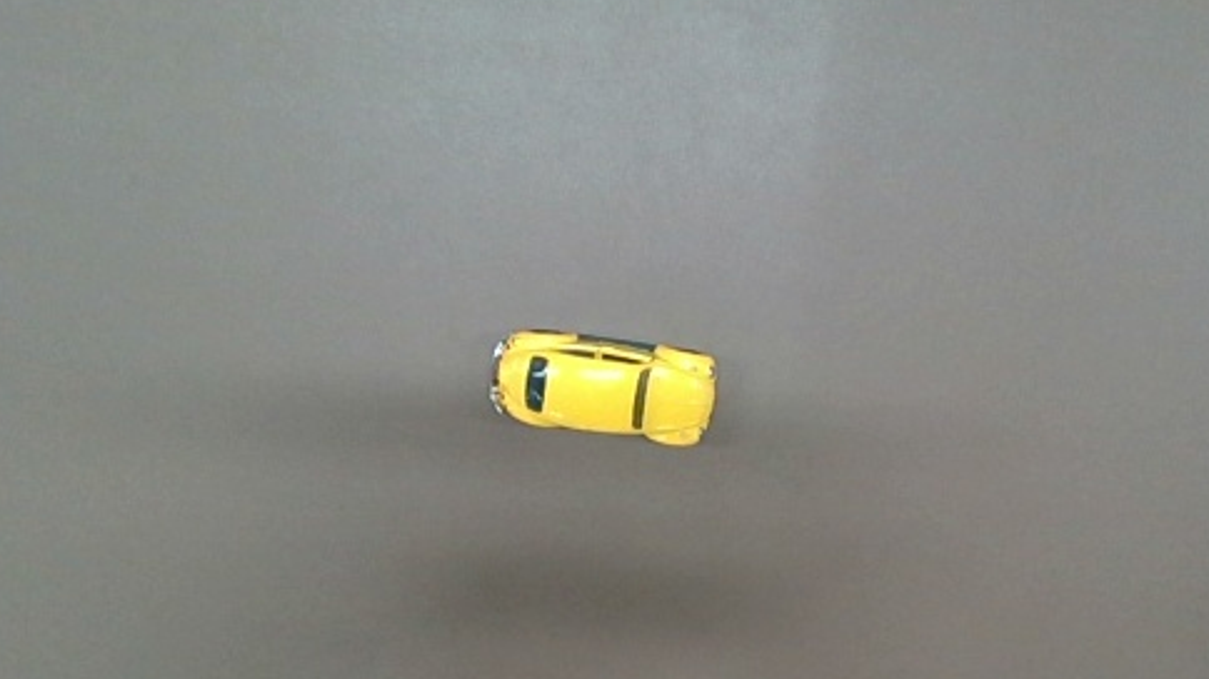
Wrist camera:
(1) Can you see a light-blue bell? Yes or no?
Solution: No.
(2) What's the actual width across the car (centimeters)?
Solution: 4.6 cm.
